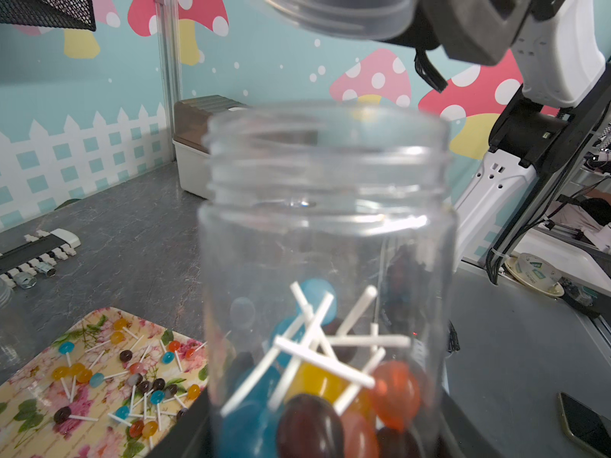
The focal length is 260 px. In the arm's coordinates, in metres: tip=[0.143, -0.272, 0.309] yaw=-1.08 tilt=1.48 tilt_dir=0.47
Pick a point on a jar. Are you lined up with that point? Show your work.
Jar: at (328, 246)
Spot straight below the gripper: (321, 368)
Error right in the picture: about -0.011 m (measured parallel to the ground, though from here the point appears right of the landing spot)
Error up in the picture: about -0.008 m (measured parallel to the ground, though from here the point appears above the landing spot)
Picture right, in the arm's axes = (cos(yaw), sin(yaw)) = (cos(-1.08), sin(-1.08)) = (0.471, -0.882)
Picture up, in the arm's axes = (-sin(yaw), cos(yaw)) = (0.882, 0.471)
Move = error right * picture right + error up * picture up = -0.011 * (0.471, -0.882) + (-0.008) * (0.882, 0.471) = (-0.012, 0.006) m
Goal = tip + move = (0.143, -0.272) + (-0.012, 0.006) = (0.131, -0.266) m
Length of the move = sqrt((-0.012)^2 + 0.006^2) = 0.013 m
Lined up (within 0.02 m)? 0.013 < 0.02, so yes
